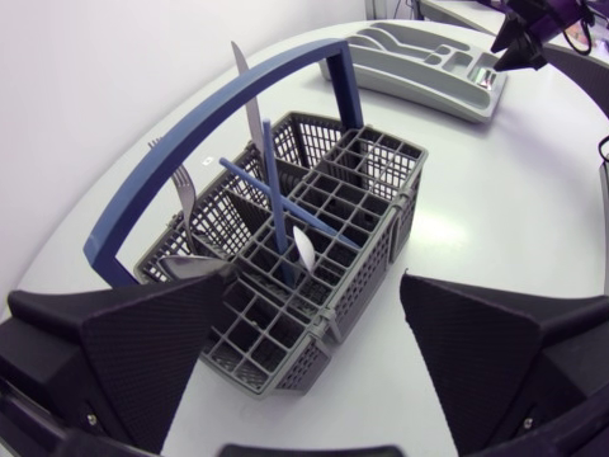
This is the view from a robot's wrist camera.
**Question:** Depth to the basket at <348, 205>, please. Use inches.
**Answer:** 8 inches

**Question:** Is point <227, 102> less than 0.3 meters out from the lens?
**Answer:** yes

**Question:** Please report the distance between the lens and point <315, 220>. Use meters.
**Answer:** 0.19 meters

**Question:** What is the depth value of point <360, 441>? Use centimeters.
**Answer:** 20 centimeters

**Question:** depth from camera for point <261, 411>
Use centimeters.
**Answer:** 23 centimeters

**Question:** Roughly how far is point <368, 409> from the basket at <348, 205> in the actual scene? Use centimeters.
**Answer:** 18 centimeters

